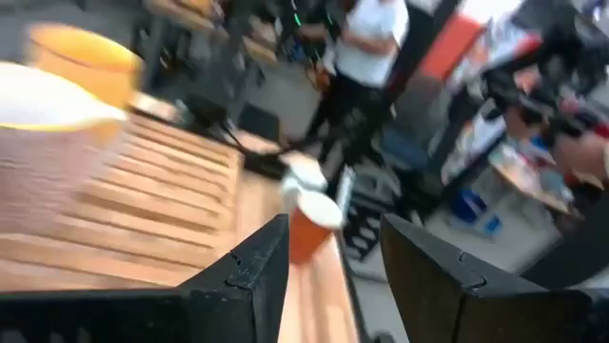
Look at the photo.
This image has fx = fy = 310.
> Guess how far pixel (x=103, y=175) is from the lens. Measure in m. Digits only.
0.334
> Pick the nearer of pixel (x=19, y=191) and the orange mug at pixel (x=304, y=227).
pixel (x=19, y=191)
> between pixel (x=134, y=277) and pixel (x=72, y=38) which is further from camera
pixel (x=72, y=38)
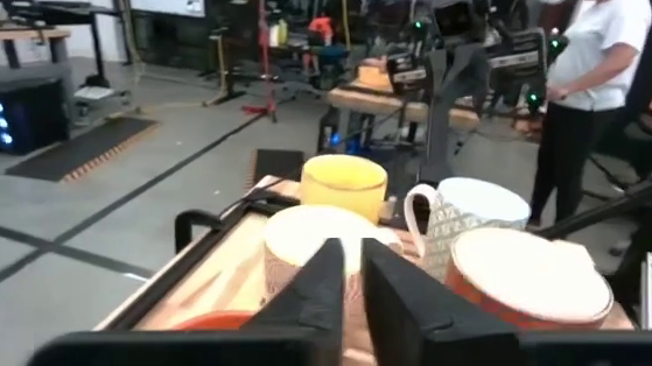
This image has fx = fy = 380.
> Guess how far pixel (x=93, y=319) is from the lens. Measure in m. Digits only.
1.591
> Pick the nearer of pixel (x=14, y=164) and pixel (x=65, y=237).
pixel (x=65, y=237)
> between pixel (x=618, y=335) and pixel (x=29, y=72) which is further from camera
pixel (x=29, y=72)
